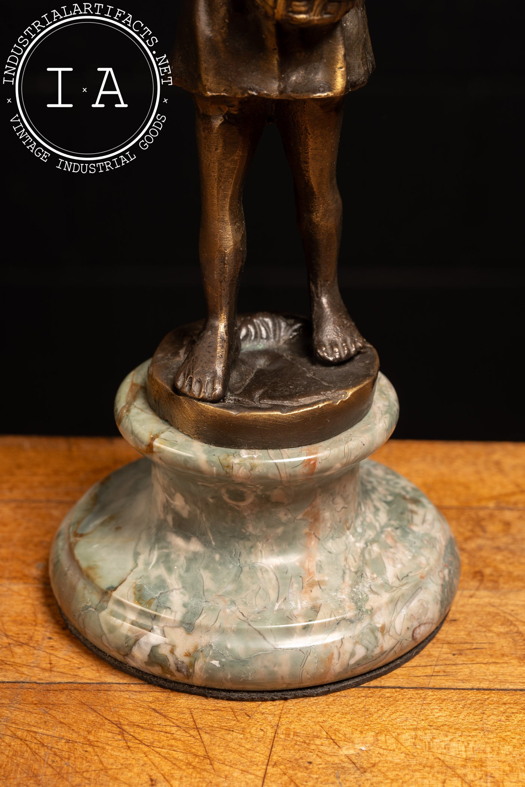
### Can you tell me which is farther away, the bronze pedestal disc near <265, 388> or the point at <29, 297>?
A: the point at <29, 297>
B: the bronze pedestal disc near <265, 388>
A

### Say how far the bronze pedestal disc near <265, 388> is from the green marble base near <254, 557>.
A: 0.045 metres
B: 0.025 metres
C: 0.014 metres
A

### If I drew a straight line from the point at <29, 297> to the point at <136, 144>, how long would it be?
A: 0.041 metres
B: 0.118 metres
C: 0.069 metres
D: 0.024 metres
C

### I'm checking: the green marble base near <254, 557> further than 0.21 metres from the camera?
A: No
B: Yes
B

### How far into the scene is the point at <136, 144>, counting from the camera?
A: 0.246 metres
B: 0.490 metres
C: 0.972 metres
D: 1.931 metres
B

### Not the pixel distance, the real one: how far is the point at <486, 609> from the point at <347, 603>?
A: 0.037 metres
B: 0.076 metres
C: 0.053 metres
C

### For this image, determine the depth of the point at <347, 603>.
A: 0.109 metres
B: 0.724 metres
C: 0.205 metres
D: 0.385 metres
D

